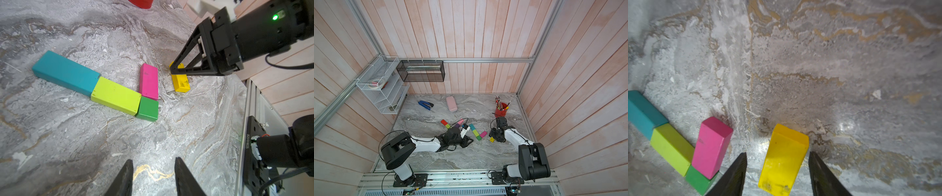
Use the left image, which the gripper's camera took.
Where along the depth axis is the teal brick at column 65, row 73, counting from the camera?
(A) 56.8 cm (B) 26.6 cm (C) 121.5 cm (D) 12.5 cm
D
Where along the depth axis is the magenta brick at column 149, row 81, counting from the camera?
(A) 12.5 cm (B) 17.8 cm (C) 8.8 cm
B
Where along the depth axis is the green cube at column 147, row 109, counting from the camera?
(A) 15.8 cm (B) 7.8 cm
A
